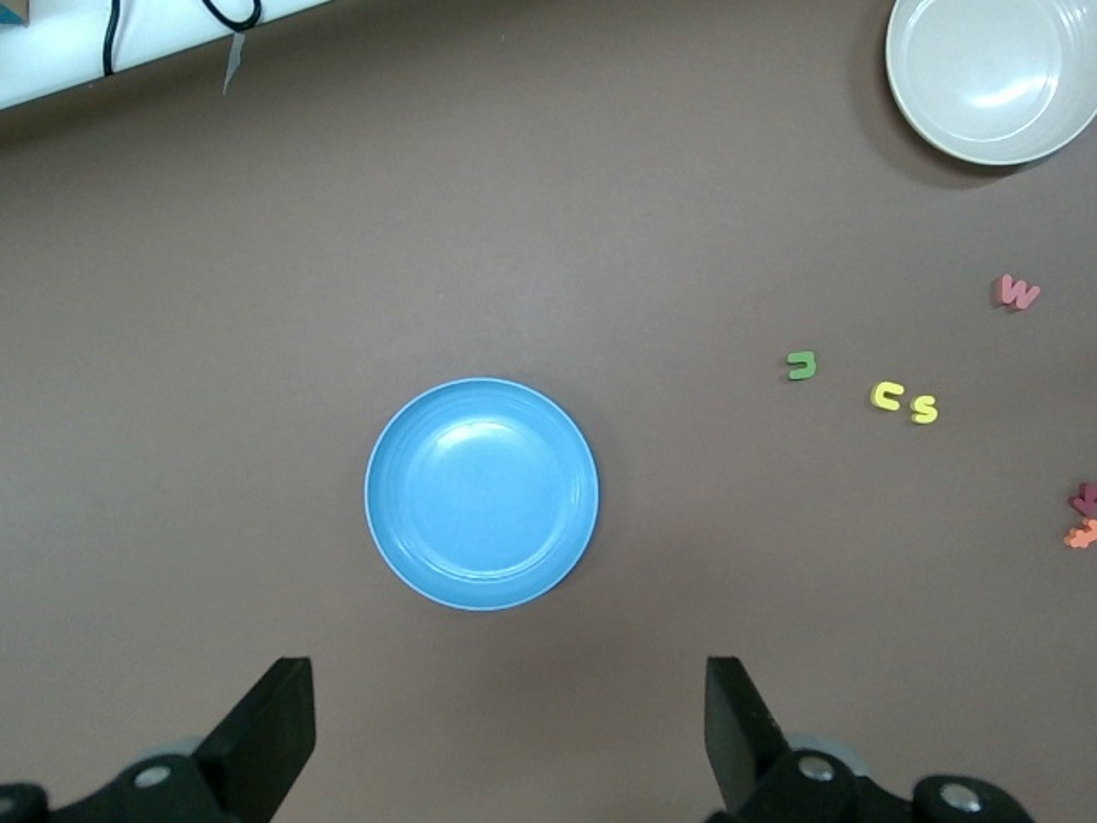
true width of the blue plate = 197mm.
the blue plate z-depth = 580mm.
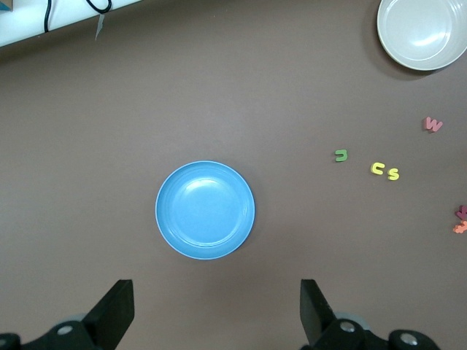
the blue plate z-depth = 580mm.
